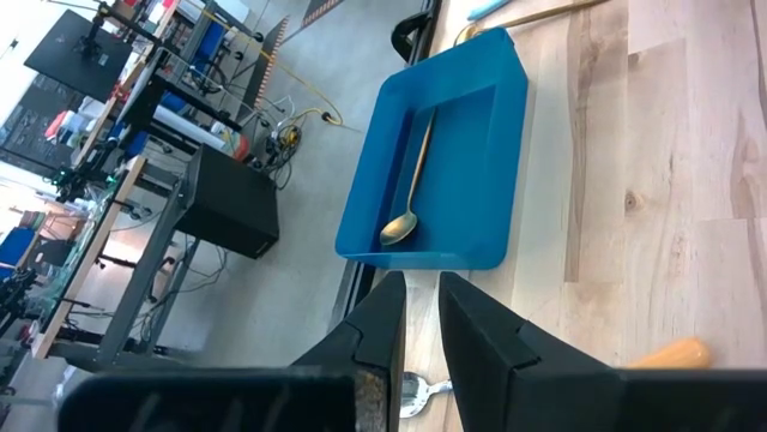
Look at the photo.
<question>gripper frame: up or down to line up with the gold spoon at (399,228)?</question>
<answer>down</answer>
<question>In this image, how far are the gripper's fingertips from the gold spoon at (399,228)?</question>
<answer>334 millimeters</answer>
